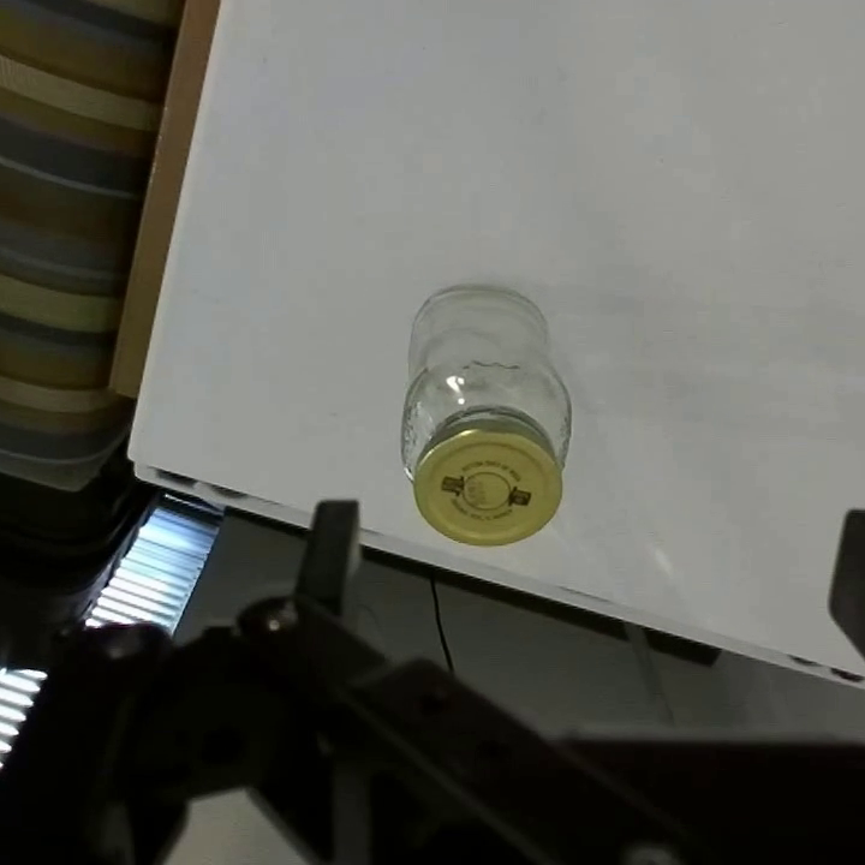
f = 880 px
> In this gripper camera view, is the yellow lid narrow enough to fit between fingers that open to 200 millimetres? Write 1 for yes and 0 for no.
1
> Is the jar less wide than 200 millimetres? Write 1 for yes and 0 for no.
1
